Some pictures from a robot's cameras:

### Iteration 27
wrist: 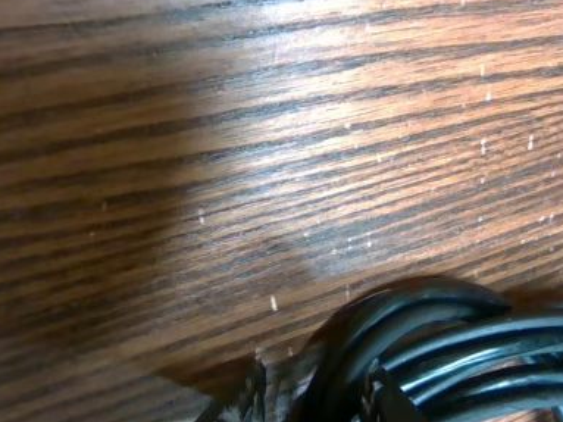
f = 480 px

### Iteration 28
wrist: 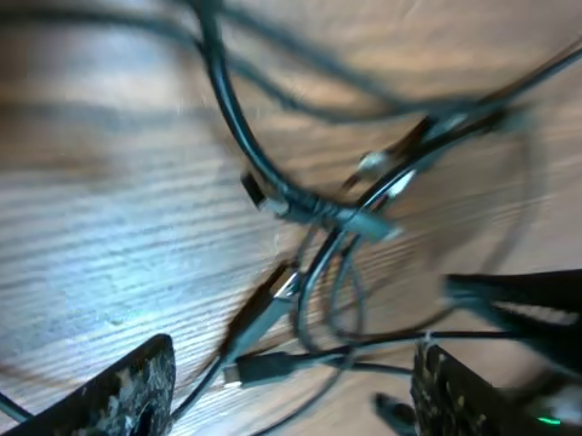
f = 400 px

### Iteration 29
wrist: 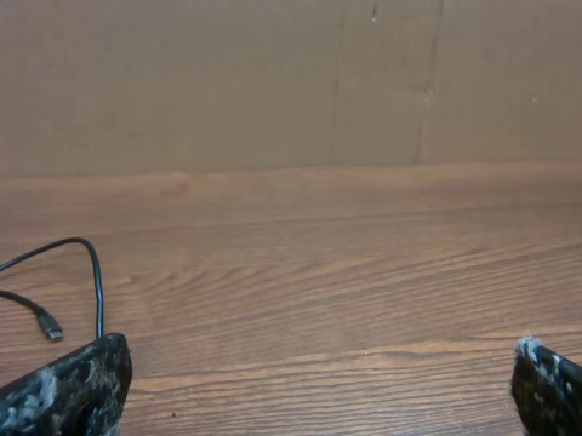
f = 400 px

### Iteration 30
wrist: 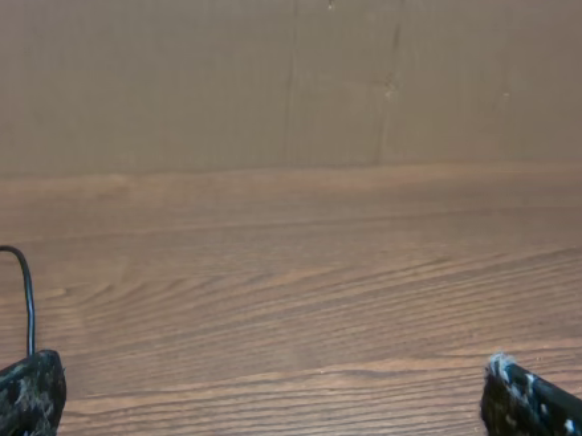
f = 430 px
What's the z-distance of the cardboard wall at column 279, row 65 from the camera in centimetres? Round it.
Looking through the camera, the cardboard wall at column 279, row 65 is about 57 centimeters away.
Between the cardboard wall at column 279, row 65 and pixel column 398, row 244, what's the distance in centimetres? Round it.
As the crow flies, the cardboard wall at column 279, row 65 to pixel column 398, row 244 is 29 centimeters.
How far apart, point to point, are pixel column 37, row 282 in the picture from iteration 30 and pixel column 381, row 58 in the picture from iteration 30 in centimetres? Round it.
Pixel column 37, row 282 in the picture from iteration 30 and pixel column 381, row 58 in the picture from iteration 30 sit about 50 centimeters from each other.
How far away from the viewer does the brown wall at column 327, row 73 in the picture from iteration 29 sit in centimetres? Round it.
The brown wall at column 327, row 73 in the picture from iteration 29 appears at a camera distance of 57 centimeters.
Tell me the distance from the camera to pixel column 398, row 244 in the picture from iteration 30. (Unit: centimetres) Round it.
The camera sees pixel column 398, row 244 in the picture from iteration 30 at a depth of 47 centimeters.
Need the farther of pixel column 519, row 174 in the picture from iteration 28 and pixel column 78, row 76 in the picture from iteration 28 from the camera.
Ranking pixel column 519, row 174 in the picture from iteration 28 and pixel column 78, row 76 in the picture from iteration 28 by depth, the farther comes out as pixel column 519, row 174 in the picture from iteration 28.
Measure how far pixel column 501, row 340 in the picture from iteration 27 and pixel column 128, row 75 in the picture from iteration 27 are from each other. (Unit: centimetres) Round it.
Pixel column 501, row 340 in the picture from iteration 27 and pixel column 128, row 75 in the picture from iteration 27 are 9 centimeters apart.
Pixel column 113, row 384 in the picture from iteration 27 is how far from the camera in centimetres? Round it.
Pixel column 113, row 384 in the picture from iteration 27 has a depth from the camera of 9 centimeters.
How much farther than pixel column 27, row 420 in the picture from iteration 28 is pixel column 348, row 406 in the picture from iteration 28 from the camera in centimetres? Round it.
The range offset of pixel column 348, row 406 in the picture from iteration 28 beyond pixel column 27, row 420 in the picture from iteration 28 is 11 centimeters.
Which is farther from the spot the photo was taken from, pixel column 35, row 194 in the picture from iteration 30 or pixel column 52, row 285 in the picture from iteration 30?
Comparing pixel column 35, row 194 in the picture from iteration 30 with pixel column 52, row 285 in the picture from iteration 30, the object at greater depth is pixel column 35, row 194 in the picture from iteration 30.
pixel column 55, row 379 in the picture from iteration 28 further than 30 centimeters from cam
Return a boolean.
False
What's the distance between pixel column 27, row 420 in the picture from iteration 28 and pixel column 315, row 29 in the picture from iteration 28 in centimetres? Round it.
The distance separating pixel column 27, row 420 in the picture from iteration 28 and pixel column 315, row 29 in the picture from iteration 28 is roughly 16 centimeters.
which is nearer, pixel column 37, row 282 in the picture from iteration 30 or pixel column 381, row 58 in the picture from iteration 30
Comparing pixel column 37, row 282 in the picture from iteration 30 and pixel column 381, row 58 in the picture from iteration 30, the smaller distance from the camera belongs to pixel column 37, row 282 in the picture from iteration 30.
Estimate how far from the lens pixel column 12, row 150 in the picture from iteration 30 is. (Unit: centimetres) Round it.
Looking through the camera, pixel column 12, row 150 in the picture from iteration 30 is about 55 centimeters away.
